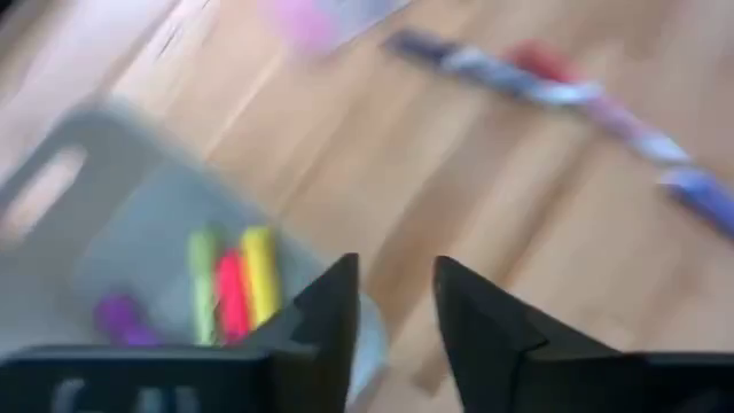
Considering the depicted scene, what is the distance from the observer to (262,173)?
255 mm

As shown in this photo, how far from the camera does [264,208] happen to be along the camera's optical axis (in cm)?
25.3

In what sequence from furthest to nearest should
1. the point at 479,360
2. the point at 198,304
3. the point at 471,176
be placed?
the point at 471,176
the point at 198,304
the point at 479,360

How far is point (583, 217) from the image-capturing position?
253 millimetres

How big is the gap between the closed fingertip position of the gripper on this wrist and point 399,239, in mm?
142

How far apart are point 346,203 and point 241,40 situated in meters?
0.140

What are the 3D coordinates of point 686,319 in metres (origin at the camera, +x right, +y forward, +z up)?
(0.212, 0.247, -0.073)

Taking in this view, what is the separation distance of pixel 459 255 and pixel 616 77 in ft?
0.558

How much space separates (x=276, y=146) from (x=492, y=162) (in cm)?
14.9

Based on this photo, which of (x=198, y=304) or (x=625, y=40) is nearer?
(x=198, y=304)

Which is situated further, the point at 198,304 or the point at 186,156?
the point at 186,156

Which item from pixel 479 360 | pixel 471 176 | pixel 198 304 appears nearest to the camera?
pixel 479 360

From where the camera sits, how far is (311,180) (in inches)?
10.04

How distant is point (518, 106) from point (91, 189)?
298mm

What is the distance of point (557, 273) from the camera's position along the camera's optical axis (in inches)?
9.82

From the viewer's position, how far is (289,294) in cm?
24.5

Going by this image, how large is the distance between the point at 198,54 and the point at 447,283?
25.7cm

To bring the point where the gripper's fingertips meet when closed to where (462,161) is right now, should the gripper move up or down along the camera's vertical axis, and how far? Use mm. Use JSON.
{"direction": "up", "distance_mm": 53}

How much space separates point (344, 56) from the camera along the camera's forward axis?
263mm

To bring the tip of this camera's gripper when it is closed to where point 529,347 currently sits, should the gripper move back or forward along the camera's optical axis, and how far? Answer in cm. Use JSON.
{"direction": "back", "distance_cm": 5.0}

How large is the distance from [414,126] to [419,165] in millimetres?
28

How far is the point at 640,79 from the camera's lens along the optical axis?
0.261m

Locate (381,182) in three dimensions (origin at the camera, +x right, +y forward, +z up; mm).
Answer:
(8, 255, 18)

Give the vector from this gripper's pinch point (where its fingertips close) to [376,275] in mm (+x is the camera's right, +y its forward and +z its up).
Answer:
(-5, 140, -25)

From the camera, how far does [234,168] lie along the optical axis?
256 millimetres

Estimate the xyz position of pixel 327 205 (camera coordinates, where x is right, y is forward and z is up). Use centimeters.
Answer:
(-2.9, 25.4, 0.3)

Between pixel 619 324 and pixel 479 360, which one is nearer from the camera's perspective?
pixel 479 360
